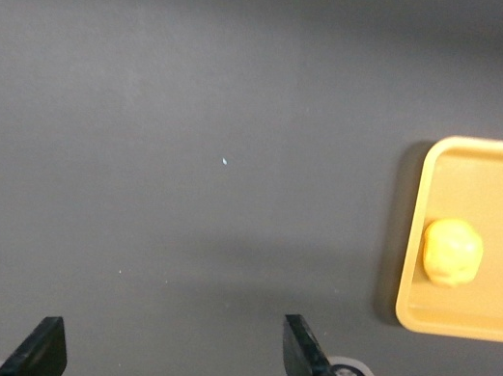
The off-center distance of the potato from the gripper centerline is 13 in to the right.
The remaining forward travel before the fingers are even with the potato is 12 in.
